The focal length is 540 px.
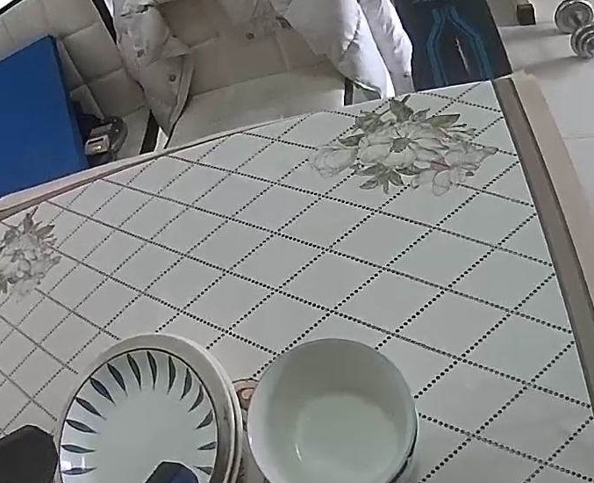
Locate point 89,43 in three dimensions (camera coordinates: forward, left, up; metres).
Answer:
(1.140, 0.498, 0.463)

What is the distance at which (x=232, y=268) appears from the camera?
537 millimetres

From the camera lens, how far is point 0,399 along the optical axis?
561 mm

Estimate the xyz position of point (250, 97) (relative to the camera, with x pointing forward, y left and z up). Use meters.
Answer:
(1.144, 0.108, 0.309)

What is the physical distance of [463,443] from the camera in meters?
0.38

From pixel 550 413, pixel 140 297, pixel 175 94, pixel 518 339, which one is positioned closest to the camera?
pixel 550 413

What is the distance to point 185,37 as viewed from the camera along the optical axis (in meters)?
1.09

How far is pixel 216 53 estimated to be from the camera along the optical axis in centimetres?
112.6

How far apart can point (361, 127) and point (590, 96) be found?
45.48 inches

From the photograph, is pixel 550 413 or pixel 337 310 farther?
pixel 337 310

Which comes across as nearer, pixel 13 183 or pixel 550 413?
pixel 550 413

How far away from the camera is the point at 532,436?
360mm

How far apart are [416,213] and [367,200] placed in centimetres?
5.3

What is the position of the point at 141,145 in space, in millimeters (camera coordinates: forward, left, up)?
(1201, 361, 224)

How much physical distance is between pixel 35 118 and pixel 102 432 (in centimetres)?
89.4

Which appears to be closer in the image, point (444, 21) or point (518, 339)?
point (518, 339)

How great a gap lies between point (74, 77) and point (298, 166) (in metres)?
0.89

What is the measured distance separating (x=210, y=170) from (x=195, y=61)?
2.022 ft

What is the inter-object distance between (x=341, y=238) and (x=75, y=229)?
0.36 meters

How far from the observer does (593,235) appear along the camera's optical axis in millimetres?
431

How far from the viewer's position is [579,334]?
39.0cm

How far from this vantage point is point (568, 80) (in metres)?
1.44

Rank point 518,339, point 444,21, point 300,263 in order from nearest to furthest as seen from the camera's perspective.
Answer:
1. point 518,339
2. point 300,263
3. point 444,21
